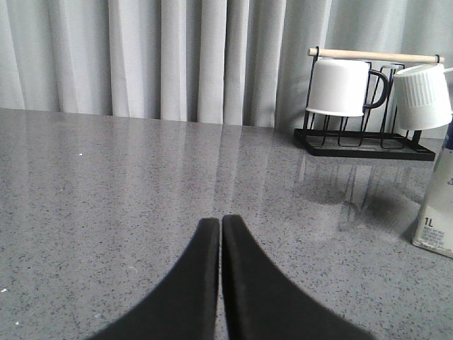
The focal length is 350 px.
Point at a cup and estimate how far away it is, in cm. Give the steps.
Location: (338, 81)
Edges: (345, 116), (351, 60)
Size in the image = sqrt((351 - 345)^2 + (116 - 60)^2) = 56 px
Actual size ≈ 9.0 cm
Distance = focal length * actual size / size in the image = 350 * 9.0 / 56 = 56.2 cm
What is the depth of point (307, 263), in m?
0.320
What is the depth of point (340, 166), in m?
0.576
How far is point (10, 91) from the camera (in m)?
0.768
